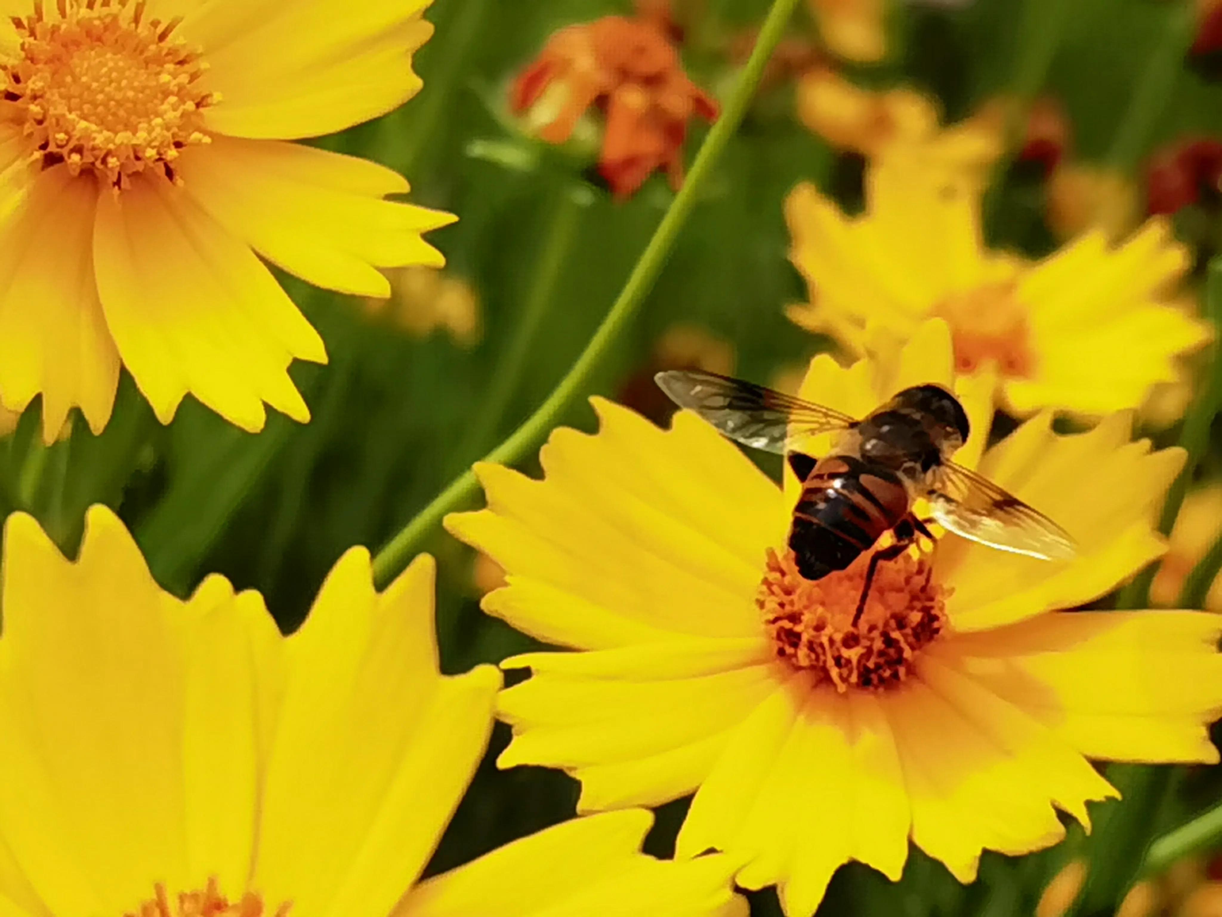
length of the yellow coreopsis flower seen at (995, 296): 4.3 centimetres
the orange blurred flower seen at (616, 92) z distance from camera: 22.0 centimetres
